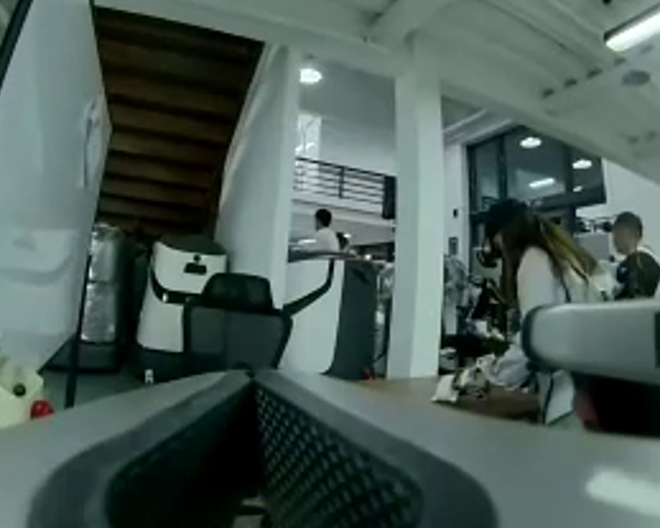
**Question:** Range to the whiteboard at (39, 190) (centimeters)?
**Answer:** Approx. 55.3 cm.

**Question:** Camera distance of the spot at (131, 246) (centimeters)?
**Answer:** Approx. 250.6 cm.

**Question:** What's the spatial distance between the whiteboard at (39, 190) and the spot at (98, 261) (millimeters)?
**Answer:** Approx. 1922 mm.

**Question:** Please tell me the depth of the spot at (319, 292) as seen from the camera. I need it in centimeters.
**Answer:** Approx. 254.1 cm.

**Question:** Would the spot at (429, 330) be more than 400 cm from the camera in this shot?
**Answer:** No.

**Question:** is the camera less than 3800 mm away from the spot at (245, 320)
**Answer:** Yes.

